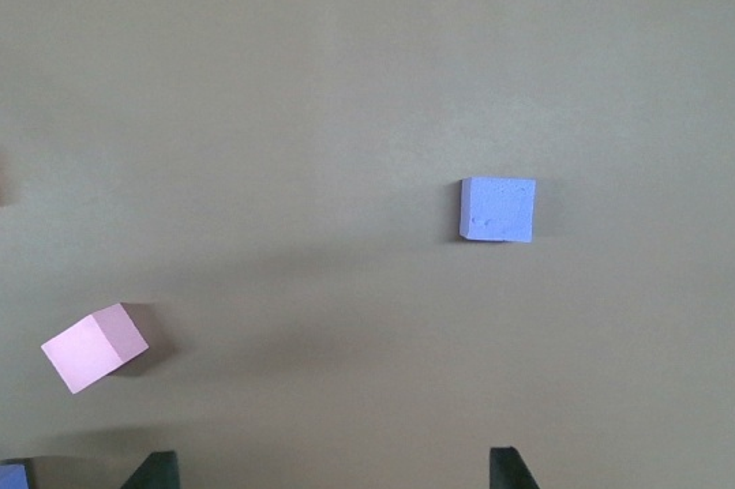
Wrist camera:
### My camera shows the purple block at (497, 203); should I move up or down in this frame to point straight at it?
up

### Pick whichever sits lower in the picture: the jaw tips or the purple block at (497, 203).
the jaw tips

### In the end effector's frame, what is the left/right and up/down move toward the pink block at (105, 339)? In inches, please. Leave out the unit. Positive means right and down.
(-9.8, 2.2)

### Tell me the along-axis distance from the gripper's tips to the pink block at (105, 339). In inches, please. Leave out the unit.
13.9

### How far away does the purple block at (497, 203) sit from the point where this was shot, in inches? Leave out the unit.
19.4

